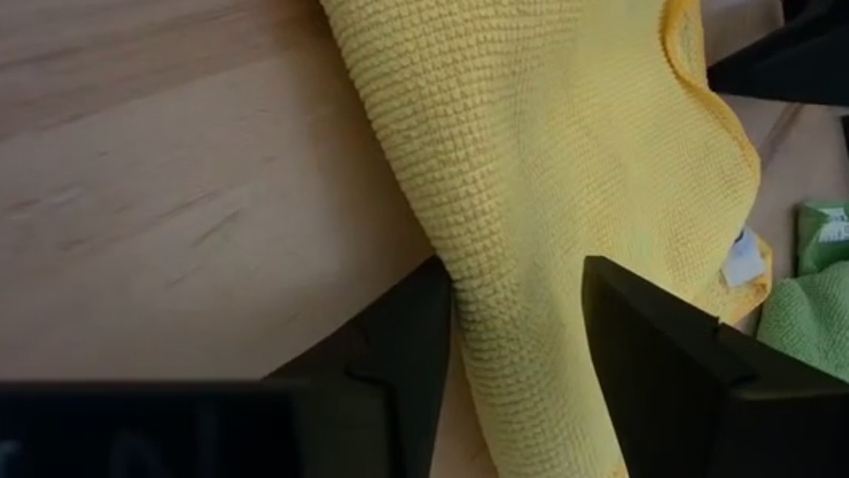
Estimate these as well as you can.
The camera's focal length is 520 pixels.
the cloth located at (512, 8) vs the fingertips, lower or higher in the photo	higher
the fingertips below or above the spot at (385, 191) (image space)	below
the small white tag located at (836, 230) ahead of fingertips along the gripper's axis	16.8 centimetres
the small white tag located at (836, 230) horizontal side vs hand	right
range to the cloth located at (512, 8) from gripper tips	5.6 centimetres
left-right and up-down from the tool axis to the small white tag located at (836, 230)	19.2 centimetres right, 6.2 centimetres down
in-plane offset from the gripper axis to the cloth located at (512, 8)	0.3 centimetres left, 5.5 centimetres up
